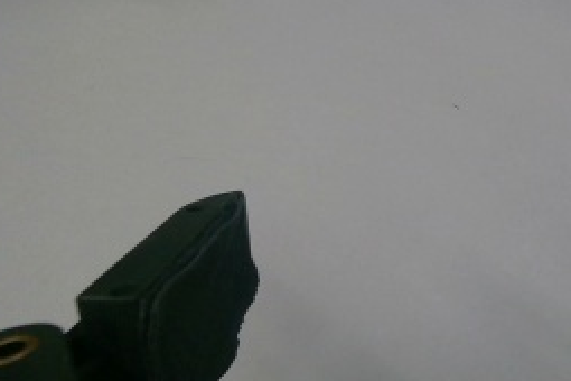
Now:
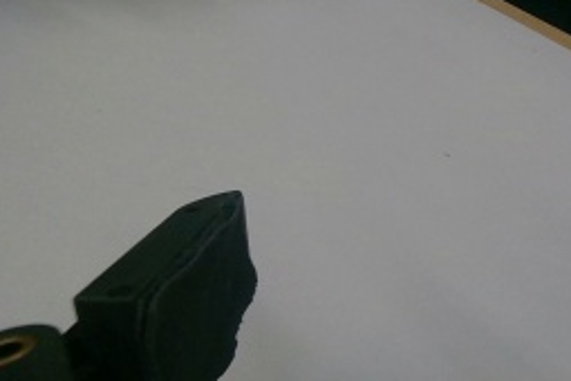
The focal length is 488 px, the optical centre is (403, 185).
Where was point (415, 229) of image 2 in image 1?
[423, 185]
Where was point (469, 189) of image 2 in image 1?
[481, 140]
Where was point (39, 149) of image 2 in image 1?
[31, 128]
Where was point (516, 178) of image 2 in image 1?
[532, 125]
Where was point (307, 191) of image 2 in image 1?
[308, 153]
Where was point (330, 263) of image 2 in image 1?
[332, 225]
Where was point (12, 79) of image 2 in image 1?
[4, 61]
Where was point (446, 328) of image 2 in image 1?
[458, 285]
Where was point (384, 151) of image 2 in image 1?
[388, 106]
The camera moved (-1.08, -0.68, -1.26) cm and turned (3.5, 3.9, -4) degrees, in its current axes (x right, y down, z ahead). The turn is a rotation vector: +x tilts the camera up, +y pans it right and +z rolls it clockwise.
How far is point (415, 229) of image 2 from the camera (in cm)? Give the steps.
Match in image 1: (423, 185)
Lens distortion: small
Without the rotation = (423, 185) rotated by (-3.5, -3.9, 4) degrees = (389, 215)
Parallax in x = 389 - 415 = -26 px
Pixels from centre = 389 - 403 = -14 px
Depth = (focal length · move right - pixels from centre · move ahead) / parallax = (488 · (-1.08) - (-14) · (-1.26)) / (-26) = (-527.04 - 17.64) / (-26) = -544.68 / (-26) = 20.9 cm
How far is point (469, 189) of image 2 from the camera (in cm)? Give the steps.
Match in image 1: (481, 140)
Lens distortion: small
Without the rotation = (481, 140) rotated by (-3.5, -3.9, 4) degrees = (449, 175)
Parallax in x = 449 - 469 = -20 px
Pixels from centre = 449 - 403 = 46 px
Depth = (focal length · move right - pixels from centre · move ahead) / parallax = (488 · (-1.08) - 46 · (-1.26)) / (-20) = (-527.04 - (-57.96)) / (-20) = -469.08 / (-20) = 23.5 cm
